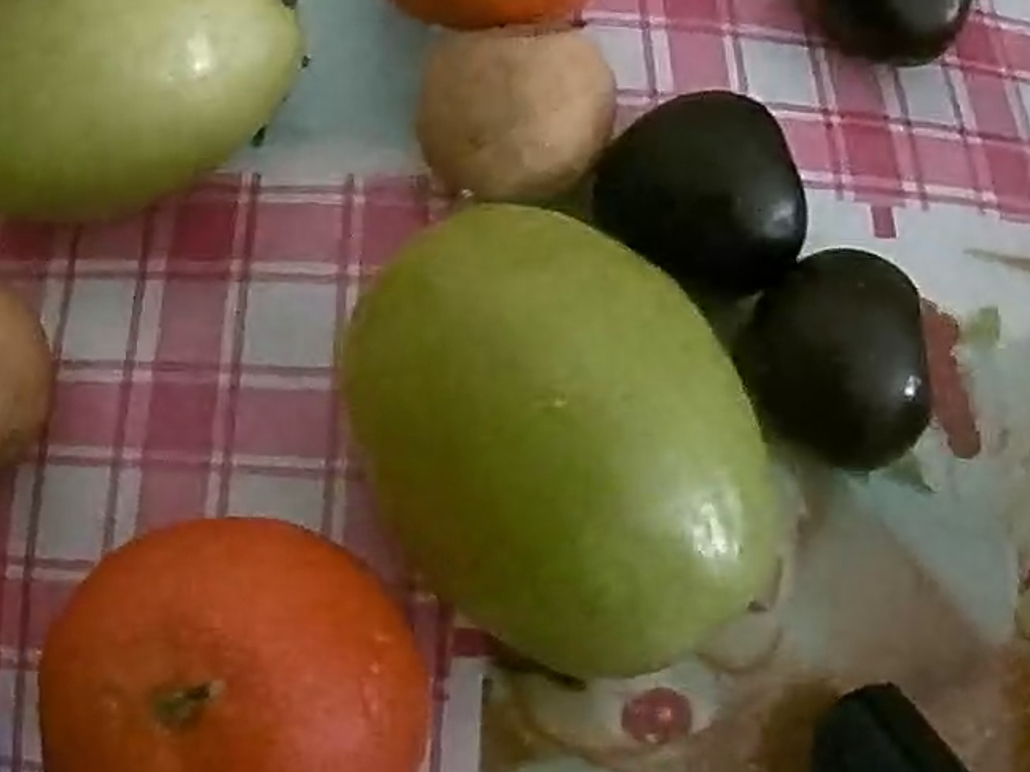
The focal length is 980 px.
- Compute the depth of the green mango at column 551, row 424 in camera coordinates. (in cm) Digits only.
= 9
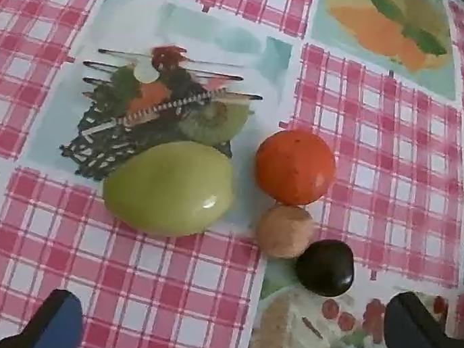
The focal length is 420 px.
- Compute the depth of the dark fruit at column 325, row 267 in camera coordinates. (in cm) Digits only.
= 18
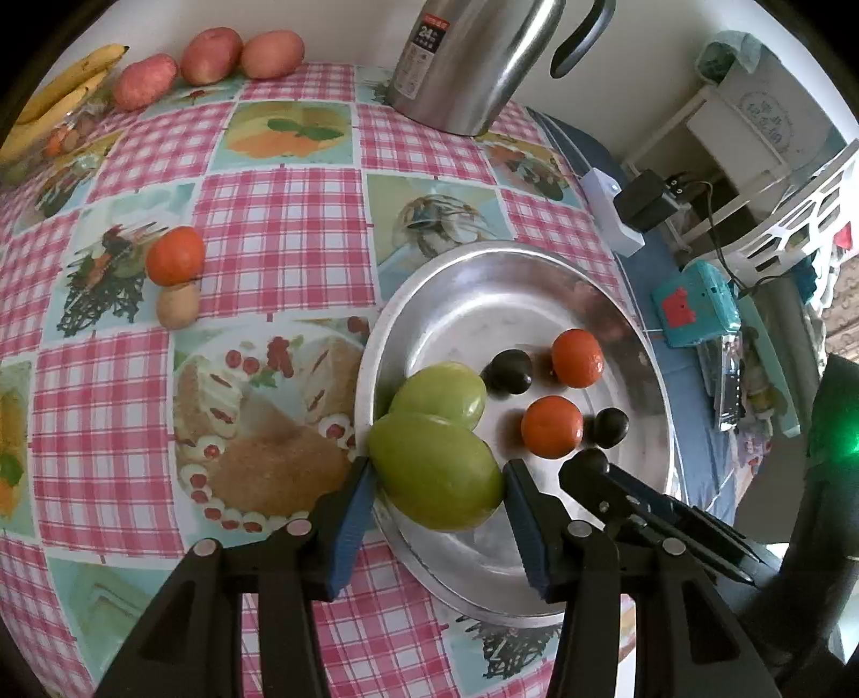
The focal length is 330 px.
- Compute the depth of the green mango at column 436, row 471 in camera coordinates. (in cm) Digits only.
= 10
